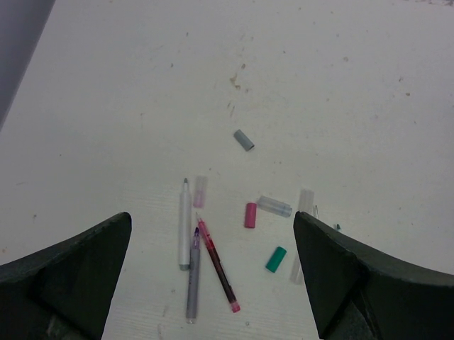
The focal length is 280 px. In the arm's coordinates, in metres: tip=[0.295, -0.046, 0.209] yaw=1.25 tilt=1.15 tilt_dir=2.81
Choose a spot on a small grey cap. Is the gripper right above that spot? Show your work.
Small grey cap: at (242, 138)
Where the gripper would land: (217, 241)
Gap right in the image ≈ 0.031 m
Gap up in the image ≈ 0.134 m
Image right, in the arm's axes = (cos(yaw), sin(yaw)) = (cos(1.25), sin(1.25)) = (0.315, 0.949)
Image up, in the arm's axes = (-sin(yaw), cos(yaw)) = (-0.949, 0.315)
Move = gap right · image right + gap up · image up = 0.031 · (0.315, 0.949) + 0.134 · (-0.949, 0.315) = (-0.117, 0.072) m
Target = tip + move = (0.295, -0.046) + (-0.117, 0.072) = (0.178, 0.026) m
Length of the move = √((-0.117)² + 0.072²) = 0.137 m
Lined up (within 0.02 m)? 0.137 ≥ 0.02, so no
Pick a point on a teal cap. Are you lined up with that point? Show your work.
Teal cap: at (279, 253)
Where the gripper would land: (217, 241)
Gap right in the image ≈ 0.075 m
Gap up in the image ≈ -0.014 m
Image right, in the arm's axes = (cos(yaw), sin(yaw)) = (cos(1.25), sin(1.25)) = (0.315, 0.949)
Image up, in the arm's axes = (-sin(yaw), cos(yaw)) = (-0.949, 0.315)
Move = gap right · image right + gap up · image up = 0.075 · (0.315, 0.949) + (-0.014) · (-0.949, 0.315) = (0.037, 0.067) m
Target = tip + move = (0.295, -0.046) + (0.037, 0.067) = (0.332, 0.021) m
Length of the move = √(0.037² + 0.067²) = 0.077 m
Lined up (within 0.02 m)? 0.077 ≥ 0.02, so no
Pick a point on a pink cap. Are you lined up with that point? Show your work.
Pink cap: at (251, 207)
Where the gripper would land: (217, 241)
Gap right in the image ≈ 0.041 m
Gap up in the image ≈ 0.041 m
Image right, in the arm's axes = (cos(yaw), sin(yaw)) = (cos(1.25), sin(1.25)) = (0.315, 0.949)
Image up, in the arm's axes = (-sin(yaw), cos(yaw)) = (-0.949, 0.315)
Move = gap right · image right + gap up · image up = 0.041 · (0.315, 0.949) + 0.041 · (-0.949, 0.315) = (-0.026, 0.052) m
Target = tip + move = (0.295, -0.046) + (-0.026, 0.052) = (0.269, 0.006) m
Length of the move = √((-0.026)² + 0.052²) = 0.058 m
Lined up (within 0.02 m)? 0.058 ≥ 0.02, so no
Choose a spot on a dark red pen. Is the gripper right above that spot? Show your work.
Dark red pen: at (202, 227)
Where the gripper would land: (217, 241)
Gap right in the image ≈ -0.018 m
Gap up in the image ≈ 0.016 m
Image right, in the arm's axes = (cos(yaw), sin(yaw)) = (cos(1.25), sin(1.25)) = (0.315, 0.949)
Image up, in the arm's axes = (-sin(yaw), cos(yaw)) = (-0.949, 0.315)
Move = gap right · image right + gap up · image up = -0.018 · (0.315, 0.949) + 0.016 · (-0.949, 0.315) = (-0.021, -0.012) m
Target = tip + move = (0.295, -0.046) + (-0.021, -0.012) = (0.274, -0.058) m
Length of the move = √((-0.021)² + (-0.012)²) = 0.024 m
Lined up (within 0.02 m)? 0.024 ≥ 0.02, so no
